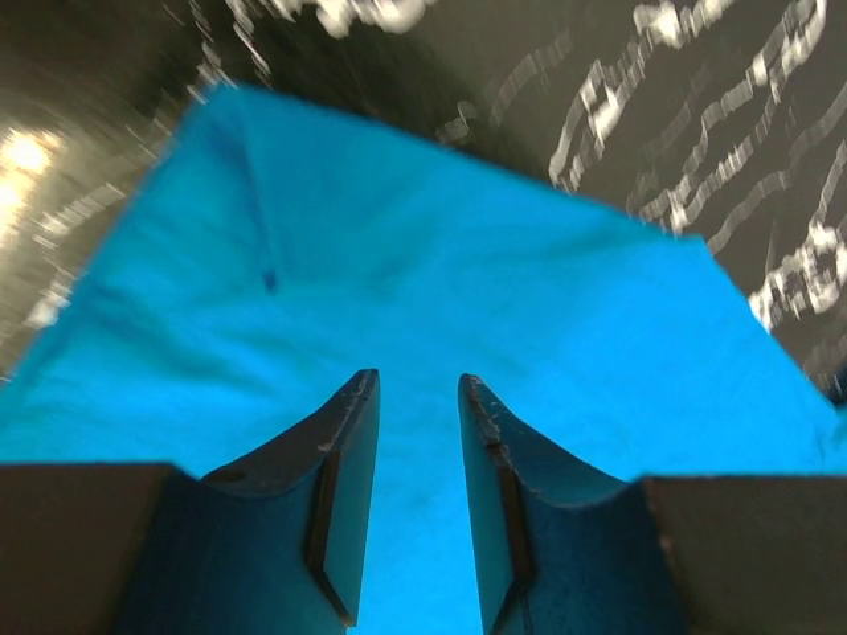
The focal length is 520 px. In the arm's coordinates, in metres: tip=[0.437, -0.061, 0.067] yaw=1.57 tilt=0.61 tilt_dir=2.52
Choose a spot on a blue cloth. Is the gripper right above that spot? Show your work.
Blue cloth: pixel (416, 263)
Going straight down, the gripper lands at: (366, 324)
Offset right in the image ≈ 0.020 m
Offset up in the image ≈ 0.022 m
Image right, in the arm's axes = (cos(yaw), sin(yaw)) = (cos(1.57), sin(1.57)) = (0.001, 1.000)
Image up, in the arm's axes = (-sin(yaw), cos(yaw)) = (-1.000, 0.001)
Move = offset right × image right + offset up × image up = 0.020 × (0.001, 1.000) + 0.022 × (-1.000, 0.001) = (-0.022, 0.020) m
New position = tip + move = (0.437, -0.061) + (-0.022, 0.020) = (0.415, -0.041) m
Distance to move = √((-0.022)² + 0.020²) = 0.030 m
Lined up (within 0.02 m)? 0.030 ≥ 0.02, so no
